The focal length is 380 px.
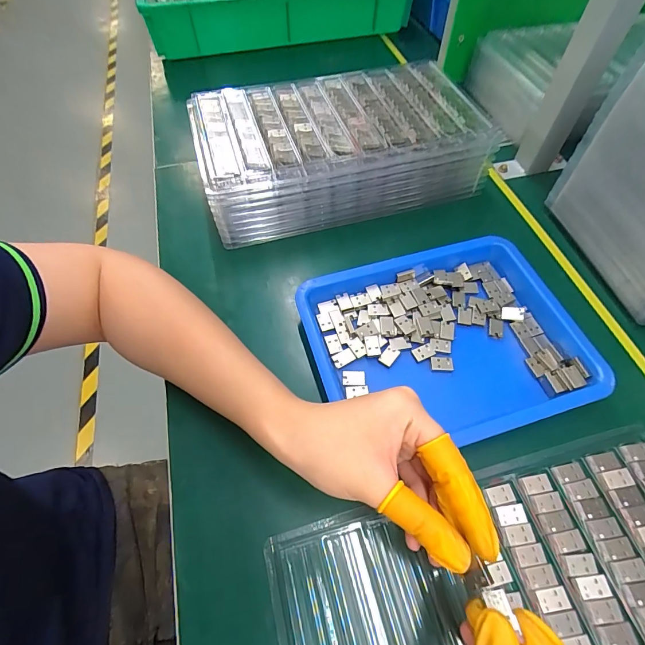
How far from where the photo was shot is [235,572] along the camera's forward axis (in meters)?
0.239

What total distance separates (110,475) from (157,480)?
0.178 feet

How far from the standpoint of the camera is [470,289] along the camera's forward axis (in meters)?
0.350

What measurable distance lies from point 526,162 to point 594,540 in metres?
0.386

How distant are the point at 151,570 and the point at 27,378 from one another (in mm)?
794

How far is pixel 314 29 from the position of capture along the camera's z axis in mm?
610

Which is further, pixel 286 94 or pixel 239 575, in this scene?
pixel 286 94

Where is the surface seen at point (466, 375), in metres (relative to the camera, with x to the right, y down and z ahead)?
(0.119, 0.044, 0.308)

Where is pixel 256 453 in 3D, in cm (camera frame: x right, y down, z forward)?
(-5.0, 10.0, 28.4)

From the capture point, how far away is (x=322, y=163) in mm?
359

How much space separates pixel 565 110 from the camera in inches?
15.16

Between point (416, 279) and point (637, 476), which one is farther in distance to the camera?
point (416, 279)

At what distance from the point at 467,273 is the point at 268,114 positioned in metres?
0.266

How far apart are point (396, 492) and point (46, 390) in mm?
1105

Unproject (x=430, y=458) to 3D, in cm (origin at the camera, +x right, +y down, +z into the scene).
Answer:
(5.6, 7.1, 19.2)

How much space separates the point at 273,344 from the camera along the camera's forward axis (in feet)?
1.090

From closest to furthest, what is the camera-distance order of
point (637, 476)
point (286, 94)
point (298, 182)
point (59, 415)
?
1. point (637, 476)
2. point (298, 182)
3. point (286, 94)
4. point (59, 415)

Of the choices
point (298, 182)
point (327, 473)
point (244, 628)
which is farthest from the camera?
point (298, 182)

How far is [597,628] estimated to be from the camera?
0.218m

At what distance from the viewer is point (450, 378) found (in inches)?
12.07

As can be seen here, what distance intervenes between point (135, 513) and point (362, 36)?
29.79 inches

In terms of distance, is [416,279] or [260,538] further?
[416,279]

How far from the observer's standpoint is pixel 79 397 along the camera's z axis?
1130 millimetres
